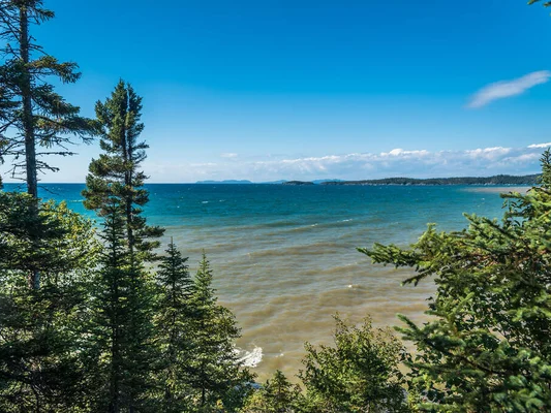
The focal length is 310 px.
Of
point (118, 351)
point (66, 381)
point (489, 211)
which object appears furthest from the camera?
point (489, 211)

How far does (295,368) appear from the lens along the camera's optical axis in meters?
16.0

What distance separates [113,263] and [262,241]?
36355mm

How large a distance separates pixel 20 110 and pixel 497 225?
10.5 m

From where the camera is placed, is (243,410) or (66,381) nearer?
(66,381)

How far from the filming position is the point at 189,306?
12044mm

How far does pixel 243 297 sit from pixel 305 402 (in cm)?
1618

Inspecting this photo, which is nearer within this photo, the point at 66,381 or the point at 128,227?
the point at 66,381

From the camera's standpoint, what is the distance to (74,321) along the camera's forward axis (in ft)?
33.1

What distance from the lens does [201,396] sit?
12.6 metres

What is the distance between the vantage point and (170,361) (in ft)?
34.2

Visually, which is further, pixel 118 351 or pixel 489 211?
pixel 489 211

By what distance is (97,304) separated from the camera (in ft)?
29.7

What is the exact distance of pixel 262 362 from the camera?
16.7 m

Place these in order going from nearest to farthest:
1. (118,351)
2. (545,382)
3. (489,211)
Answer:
(545,382)
(118,351)
(489,211)

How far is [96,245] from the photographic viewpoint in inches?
697

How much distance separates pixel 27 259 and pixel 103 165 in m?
13.4

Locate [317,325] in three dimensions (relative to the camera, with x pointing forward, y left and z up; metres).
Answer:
(20.52, -2.82, -7.91)

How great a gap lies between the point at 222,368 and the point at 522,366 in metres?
10.7

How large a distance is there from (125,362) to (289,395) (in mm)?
5683

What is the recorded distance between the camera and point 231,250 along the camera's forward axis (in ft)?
131

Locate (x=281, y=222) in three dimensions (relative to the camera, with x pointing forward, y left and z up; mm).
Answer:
(63485, -1317, -3294)

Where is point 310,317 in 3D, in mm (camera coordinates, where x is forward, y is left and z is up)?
(21666, -2473, -7775)
